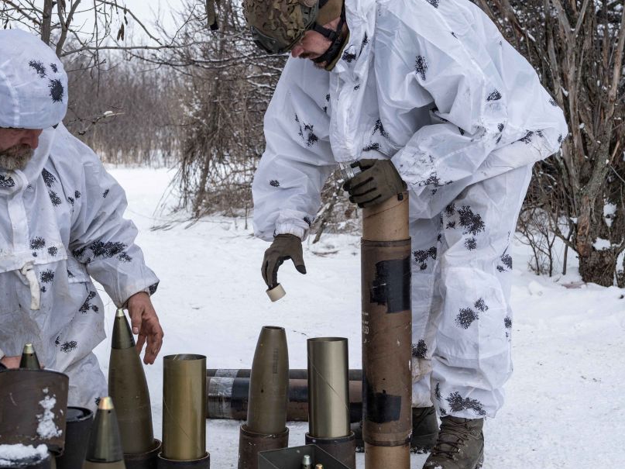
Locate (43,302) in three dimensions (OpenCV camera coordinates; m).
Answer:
(-0.92, 0.23, 2.78)

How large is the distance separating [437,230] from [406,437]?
31.4 inches

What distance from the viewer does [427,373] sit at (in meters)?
3.18

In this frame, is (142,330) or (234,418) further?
(234,418)

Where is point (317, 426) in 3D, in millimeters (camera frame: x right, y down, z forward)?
(14, 614, 2645)

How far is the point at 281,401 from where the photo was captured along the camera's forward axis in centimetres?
268

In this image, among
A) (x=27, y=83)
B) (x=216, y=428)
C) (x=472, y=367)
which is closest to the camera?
(x=27, y=83)

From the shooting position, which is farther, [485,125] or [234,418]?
[234,418]

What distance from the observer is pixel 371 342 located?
2803 millimetres

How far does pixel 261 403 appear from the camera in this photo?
2655mm

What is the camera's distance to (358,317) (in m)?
5.45

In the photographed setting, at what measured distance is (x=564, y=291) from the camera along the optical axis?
574cm

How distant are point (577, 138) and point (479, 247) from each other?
3.12m

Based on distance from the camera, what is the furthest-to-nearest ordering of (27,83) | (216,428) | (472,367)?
(216,428) > (472,367) > (27,83)

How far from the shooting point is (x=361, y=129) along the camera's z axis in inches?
114

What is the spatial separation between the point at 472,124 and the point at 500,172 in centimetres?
28

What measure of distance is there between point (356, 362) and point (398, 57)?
2.09 m

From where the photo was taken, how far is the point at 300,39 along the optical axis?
2.73m

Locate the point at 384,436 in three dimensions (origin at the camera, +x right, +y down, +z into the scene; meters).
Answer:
(0.24, 0.67, 2.75)

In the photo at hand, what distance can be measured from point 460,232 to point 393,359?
0.52 meters

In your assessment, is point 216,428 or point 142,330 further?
point 216,428

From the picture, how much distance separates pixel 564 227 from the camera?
7.49 metres

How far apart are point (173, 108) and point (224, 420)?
31.4 feet
